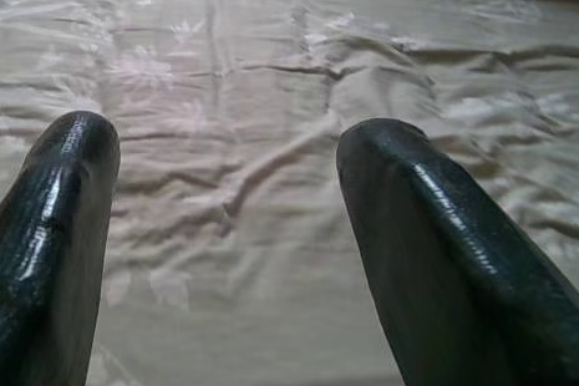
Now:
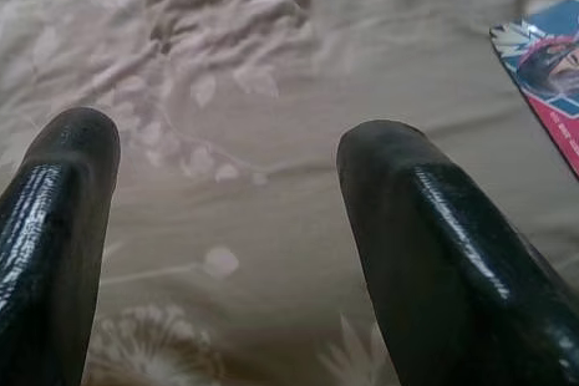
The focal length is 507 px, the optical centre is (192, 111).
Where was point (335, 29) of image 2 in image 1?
[256, 246]
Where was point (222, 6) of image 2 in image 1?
[155, 198]
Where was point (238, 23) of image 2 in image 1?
[166, 220]
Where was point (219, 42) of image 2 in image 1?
[144, 237]
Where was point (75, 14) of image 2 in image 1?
[10, 172]
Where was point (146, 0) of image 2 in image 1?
hidden
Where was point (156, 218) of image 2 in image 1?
out of view
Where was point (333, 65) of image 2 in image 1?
[246, 286]
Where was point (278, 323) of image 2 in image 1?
out of view
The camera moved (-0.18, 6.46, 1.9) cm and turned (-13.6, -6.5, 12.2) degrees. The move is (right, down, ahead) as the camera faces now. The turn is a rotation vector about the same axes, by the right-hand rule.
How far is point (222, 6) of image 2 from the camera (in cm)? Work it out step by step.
In image 1: (155, 198)
Lens distortion: small
Without the rotation = (155, 198) rotated by (13.6, 6.5, -12.2) degrees = (219, 77)
Disparity in y = 77 - 6 = 71 px
Pixels from centre = 77 - 111 = -34 px
Depth = (focal length · move down - pixels from centre · move ahead) / disparity = (507 · 6.46 - (-34) · 1.9) / 71 = (3275.22 - (-64.6)) / 71 = 3339.82 / 71 = 47.0 cm
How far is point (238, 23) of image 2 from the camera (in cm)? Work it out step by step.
In image 1: (166, 220)
Lens distortion: small
Without the rotation = (166, 220) rotated by (13.6, 6.5, -12.2) degrees = (234, 96)
Disparity in y = 96 - 23 = 73 px
Pixels from centre = 96 - 111 = -15 px
Depth = (focal length · move down - pixels from centre · move ahead) / disparity = (507 · 6.46 - (-15) · 1.9) / 73 = (3275.22 - (-28.5)) / 73 = 3303.72 / 73 = 45.3 cm
